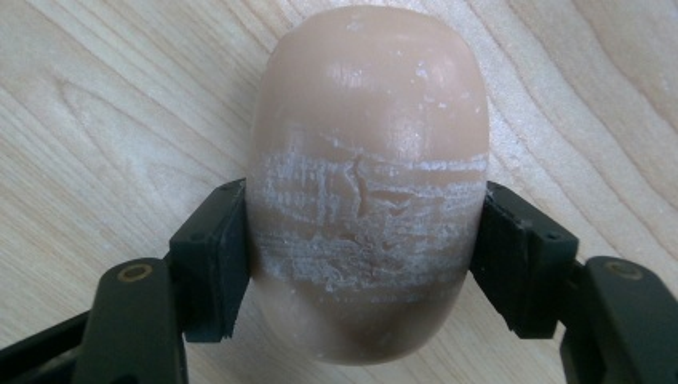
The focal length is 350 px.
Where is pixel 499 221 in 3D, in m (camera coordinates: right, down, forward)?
(0.033, 0.006, 0.071)

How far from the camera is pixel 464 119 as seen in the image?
64 mm

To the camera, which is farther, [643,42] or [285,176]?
[643,42]

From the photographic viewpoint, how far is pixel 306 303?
0.072 meters

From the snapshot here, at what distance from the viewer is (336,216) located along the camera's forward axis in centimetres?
6.5

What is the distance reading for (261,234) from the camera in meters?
0.071

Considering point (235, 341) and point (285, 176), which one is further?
point (235, 341)

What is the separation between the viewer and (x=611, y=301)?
2.07 inches

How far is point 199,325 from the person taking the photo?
0.065m

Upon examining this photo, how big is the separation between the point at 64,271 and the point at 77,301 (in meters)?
0.011

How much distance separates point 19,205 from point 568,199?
0.515 feet

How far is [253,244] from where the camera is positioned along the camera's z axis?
74 millimetres

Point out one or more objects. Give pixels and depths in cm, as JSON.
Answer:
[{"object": "soap bar", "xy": [368, 184], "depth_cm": 6.2}]

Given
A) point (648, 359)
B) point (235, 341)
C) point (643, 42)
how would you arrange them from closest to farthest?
1. point (648, 359)
2. point (643, 42)
3. point (235, 341)

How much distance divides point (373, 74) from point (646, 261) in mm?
102

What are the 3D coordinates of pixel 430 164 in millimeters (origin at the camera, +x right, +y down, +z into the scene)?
(17, -5, 62)

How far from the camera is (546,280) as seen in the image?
63 mm
